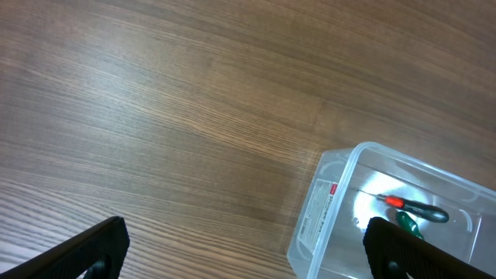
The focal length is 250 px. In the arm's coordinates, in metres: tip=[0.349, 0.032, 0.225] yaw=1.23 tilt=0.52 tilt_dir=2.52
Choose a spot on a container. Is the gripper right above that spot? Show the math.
Container: pixel (370, 169)
Spot straight below the gripper: (219, 173)
Gap right in the image ≈ 0.218 m
Gap up in the image ≈ 0.003 m
Image right, in the arm's axes = (cos(yaw), sin(yaw)) = (cos(1.23), sin(1.23)) = (0.334, 0.942)
Image up, in the arm's axes = (-sin(yaw), cos(yaw)) = (-0.942, 0.334)
Move = gap right * image right + gap up * image up = 0.218 * (0.334, 0.942) + 0.003 * (-0.942, 0.334) = (0.070, 0.206) m
New position = tip + move = (0.349, 0.032) + (0.070, 0.206) = (0.419, 0.238) m
Distance to move = sqrt(0.070^2 + 0.206^2) = 0.218 m
Lined up (within 0.02 m)? 0.218 >= 0.02, so no
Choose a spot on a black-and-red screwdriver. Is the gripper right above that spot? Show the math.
Black-and-red screwdriver: pixel (428, 211)
Spot straight below the gripper: (219, 173)
Gap right in the image ≈ 0.294 m
Gap up in the image ≈ -0.056 m
Image right, in the arm's axes = (cos(yaw), sin(yaw)) = (cos(1.23), sin(1.23)) = (0.334, 0.942)
Image up, in the arm's axes = (-sin(yaw), cos(yaw)) = (-0.942, 0.334)
Move = gap right * image right + gap up * image up = 0.294 * (0.334, 0.942) + (-0.056) * (-0.942, 0.334) = (0.151, 0.258) m
New position = tip + move = (0.349, 0.032) + (0.151, 0.258) = (0.500, 0.290) m
Distance to move = sqrt(0.151^2 + 0.258^2) = 0.299 m
Lined up (within 0.02 m)? 0.299 >= 0.02, so no
